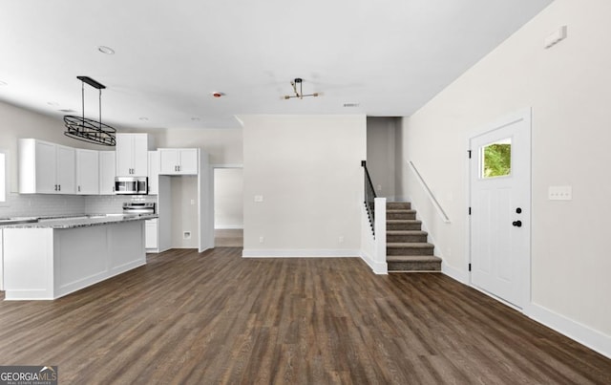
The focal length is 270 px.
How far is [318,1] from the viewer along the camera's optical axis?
258 cm

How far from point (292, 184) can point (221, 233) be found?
538cm

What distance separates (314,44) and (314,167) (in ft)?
10.2

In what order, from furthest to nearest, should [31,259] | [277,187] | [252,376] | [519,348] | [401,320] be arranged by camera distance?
[277,187]
[31,259]
[401,320]
[519,348]
[252,376]

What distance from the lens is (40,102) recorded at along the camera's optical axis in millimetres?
5230

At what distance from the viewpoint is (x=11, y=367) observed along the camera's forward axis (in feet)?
6.82

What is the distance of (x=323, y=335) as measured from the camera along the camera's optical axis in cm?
255

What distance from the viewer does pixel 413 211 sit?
19.7 ft

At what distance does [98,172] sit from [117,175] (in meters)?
0.49

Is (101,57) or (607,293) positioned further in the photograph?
(101,57)

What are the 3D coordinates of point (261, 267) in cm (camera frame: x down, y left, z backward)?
(142, 83, -514)

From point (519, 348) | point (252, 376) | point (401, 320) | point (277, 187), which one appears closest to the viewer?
point (252, 376)

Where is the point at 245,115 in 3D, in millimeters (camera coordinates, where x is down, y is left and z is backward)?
(-1713, 1321, -6066)

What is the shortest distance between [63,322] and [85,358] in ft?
3.33

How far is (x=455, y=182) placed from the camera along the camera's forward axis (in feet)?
14.6

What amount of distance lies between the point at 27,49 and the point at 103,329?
347 cm

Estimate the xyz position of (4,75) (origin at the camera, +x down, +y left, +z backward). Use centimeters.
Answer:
(-174, 451, -410)

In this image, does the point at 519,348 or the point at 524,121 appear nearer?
the point at 519,348

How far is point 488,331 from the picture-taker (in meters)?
2.64

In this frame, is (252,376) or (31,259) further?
(31,259)

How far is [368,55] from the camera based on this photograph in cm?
356

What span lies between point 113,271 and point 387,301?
435 cm

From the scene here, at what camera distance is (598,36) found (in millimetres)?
2281
